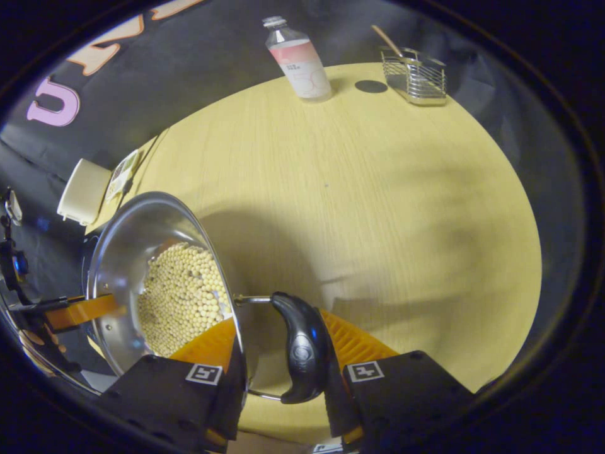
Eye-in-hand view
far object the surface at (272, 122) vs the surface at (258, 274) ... The surface at (272, 122).
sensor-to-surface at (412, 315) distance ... 14.9 centimeters.
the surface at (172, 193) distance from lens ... 29.5 centimeters.
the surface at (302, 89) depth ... 23.5 centimeters.
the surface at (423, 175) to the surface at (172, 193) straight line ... 37.1 centimeters.
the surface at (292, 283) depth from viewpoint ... 19.1 centimeters.
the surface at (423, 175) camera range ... 18.5 centimeters.
